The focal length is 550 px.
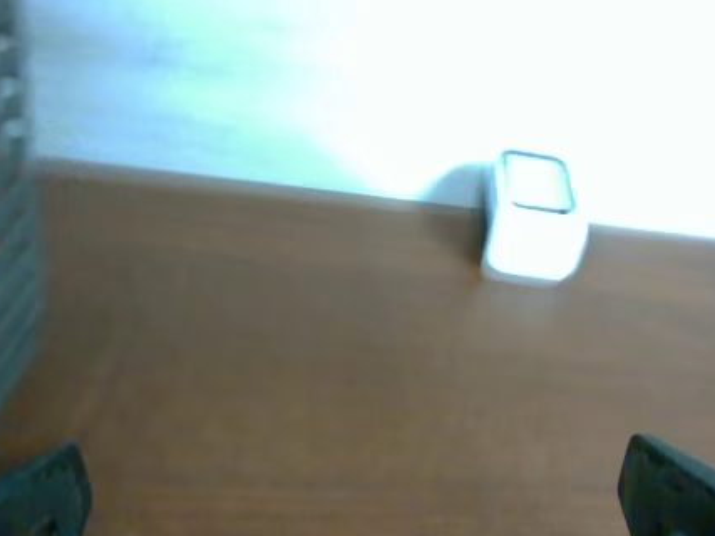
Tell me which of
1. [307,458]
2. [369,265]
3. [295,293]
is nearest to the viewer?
[307,458]

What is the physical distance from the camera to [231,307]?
44.6cm

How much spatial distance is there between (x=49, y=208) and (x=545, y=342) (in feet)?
1.582

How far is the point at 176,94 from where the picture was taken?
0.587 meters

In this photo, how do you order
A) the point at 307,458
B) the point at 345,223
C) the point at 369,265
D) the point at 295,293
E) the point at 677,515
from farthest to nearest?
the point at 345,223 > the point at 369,265 > the point at 295,293 > the point at 307,458 > the point at 677,515

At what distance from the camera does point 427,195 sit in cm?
65.7

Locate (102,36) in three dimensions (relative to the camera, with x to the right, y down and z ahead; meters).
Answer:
(-0.259, -0.236, 0.553)

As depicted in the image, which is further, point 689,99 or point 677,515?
point 689,99

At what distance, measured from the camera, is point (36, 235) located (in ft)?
1.068

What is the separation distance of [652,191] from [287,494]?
22.55 inches

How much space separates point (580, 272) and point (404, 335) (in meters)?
0.236

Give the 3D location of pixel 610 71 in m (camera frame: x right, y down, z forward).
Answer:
(0.270, -0.210, 0.579)

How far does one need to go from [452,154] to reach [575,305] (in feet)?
0.731

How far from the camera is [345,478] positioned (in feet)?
1.080

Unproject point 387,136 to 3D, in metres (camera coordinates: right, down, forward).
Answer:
(0.034, -0.148, 0.617)

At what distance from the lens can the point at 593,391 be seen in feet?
1.389

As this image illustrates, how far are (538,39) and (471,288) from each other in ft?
0.889

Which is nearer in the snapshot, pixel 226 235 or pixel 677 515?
pixel 677 515

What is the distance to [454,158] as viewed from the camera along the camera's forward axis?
632mm

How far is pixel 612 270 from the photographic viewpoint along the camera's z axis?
583 millimetres

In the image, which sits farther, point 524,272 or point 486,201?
point 486,201

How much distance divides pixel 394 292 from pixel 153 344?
0.210 m

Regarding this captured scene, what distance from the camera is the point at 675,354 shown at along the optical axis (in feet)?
1.566
